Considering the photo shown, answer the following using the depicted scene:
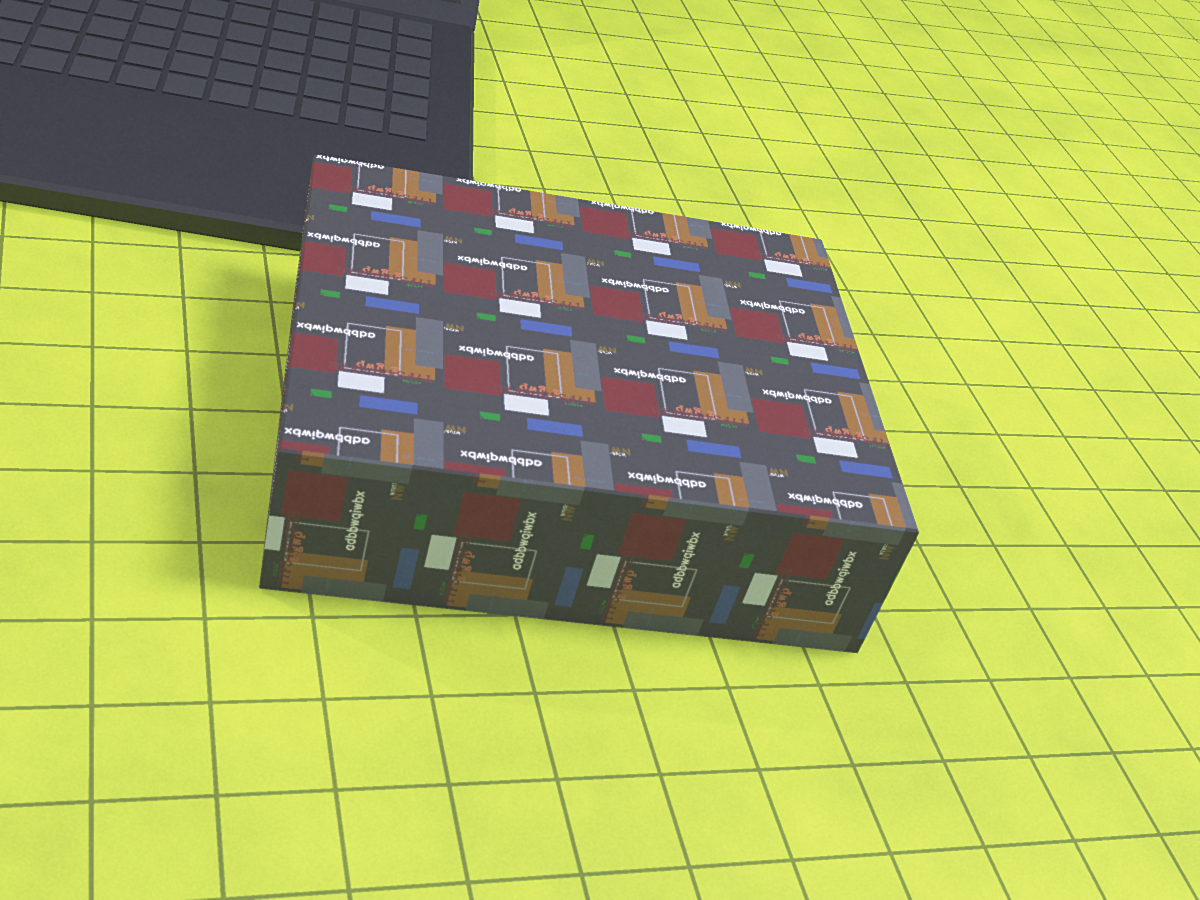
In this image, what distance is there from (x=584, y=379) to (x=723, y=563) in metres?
0.07

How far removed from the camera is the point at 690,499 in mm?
465

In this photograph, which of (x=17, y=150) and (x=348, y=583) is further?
(x=17, y=150)

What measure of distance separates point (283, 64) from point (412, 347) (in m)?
0.26

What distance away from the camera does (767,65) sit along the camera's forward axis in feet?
2.78

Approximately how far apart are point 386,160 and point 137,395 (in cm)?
17.8

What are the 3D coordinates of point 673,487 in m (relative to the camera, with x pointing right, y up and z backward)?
(0.022, -0.011, -0.467)

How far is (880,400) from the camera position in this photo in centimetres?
63.0

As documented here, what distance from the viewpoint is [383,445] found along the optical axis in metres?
0.45

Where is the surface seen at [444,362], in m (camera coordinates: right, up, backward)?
(-0.048, 0.027, -0.486)

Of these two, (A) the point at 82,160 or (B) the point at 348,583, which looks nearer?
(B) the point at 348,583

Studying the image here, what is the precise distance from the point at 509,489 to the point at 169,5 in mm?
374

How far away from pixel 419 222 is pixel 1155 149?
519mm

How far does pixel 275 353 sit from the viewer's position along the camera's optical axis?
561 mm

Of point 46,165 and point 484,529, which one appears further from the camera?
point 46,165

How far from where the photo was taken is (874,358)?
0.65m

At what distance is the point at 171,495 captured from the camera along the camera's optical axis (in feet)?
1.63

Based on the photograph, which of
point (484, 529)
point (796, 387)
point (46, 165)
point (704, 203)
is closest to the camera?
point (484, 529)

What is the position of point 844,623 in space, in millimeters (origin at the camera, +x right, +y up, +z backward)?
(79, -56, -504)

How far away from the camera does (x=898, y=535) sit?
1.574 feet

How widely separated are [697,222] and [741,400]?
10.6 cm

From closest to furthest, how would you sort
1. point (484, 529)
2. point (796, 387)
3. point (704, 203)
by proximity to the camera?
point (484, 529)
point (796, 387)
point (704, 203)

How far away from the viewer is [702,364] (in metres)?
0.52
